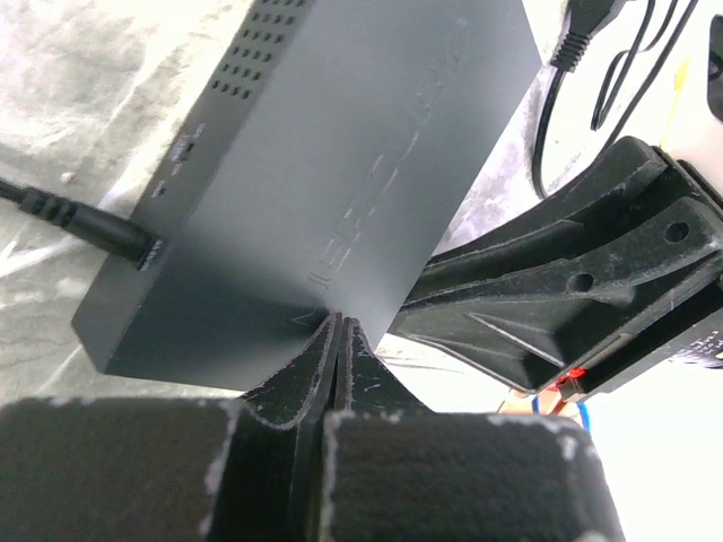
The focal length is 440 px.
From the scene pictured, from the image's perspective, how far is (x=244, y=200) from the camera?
0.352ft

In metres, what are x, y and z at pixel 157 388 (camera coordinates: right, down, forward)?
(-0.067, 0.038, 0.145)

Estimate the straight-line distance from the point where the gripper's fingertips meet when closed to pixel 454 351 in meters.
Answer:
0.069

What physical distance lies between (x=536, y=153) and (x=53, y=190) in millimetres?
234

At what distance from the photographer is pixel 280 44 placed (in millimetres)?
100

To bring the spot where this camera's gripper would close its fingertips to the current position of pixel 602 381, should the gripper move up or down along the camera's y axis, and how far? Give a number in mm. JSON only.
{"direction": "down", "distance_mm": 28}

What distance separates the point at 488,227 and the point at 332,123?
6.40 inches

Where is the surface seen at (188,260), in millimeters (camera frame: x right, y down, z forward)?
(-40, -3, 104)

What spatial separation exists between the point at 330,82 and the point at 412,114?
34mm

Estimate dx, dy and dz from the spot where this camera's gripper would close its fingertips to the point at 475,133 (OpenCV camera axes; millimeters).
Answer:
(48, -69, 11)

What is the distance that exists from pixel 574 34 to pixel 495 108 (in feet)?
0.312

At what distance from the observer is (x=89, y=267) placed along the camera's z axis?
0.374 ft

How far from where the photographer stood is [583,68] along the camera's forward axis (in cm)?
25.4

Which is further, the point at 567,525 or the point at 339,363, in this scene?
the point at 339,363

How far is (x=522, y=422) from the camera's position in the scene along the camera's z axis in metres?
0.033

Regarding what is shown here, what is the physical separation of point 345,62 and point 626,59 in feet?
0.879

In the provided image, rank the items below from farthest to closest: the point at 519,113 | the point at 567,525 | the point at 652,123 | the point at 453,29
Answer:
1. the point at 652,123
2. the point at 519,113
3. the point at 453,29
4. the point at 567,525

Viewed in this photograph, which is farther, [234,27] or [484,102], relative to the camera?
[484,102]

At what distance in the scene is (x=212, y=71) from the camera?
114mm

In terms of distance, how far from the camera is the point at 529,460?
1.24 inches

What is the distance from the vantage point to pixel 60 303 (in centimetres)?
11.3

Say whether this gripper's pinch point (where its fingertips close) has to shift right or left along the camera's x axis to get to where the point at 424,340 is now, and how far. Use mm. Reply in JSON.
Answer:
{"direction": "right", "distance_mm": 34}

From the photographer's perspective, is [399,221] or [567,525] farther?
[399,221]

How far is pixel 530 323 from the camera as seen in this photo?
0.186m

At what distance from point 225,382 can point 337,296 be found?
44 millimetres

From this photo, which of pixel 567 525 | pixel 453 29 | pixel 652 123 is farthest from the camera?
pixel 652 123

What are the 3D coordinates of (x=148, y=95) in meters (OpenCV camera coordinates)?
(-0.051, -0.043, 0.107)
